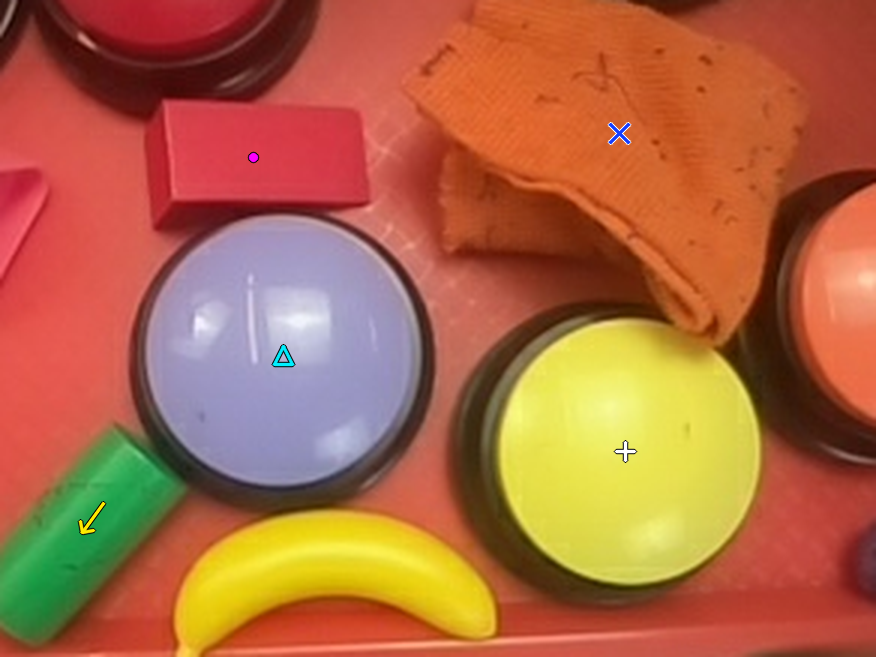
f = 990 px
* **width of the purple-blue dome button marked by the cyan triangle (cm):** 7.6
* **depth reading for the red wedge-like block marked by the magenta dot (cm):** 28.0
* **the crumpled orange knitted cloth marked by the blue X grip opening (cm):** 7.3
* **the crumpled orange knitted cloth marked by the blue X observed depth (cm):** 25.7
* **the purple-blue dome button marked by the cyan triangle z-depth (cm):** 25.5
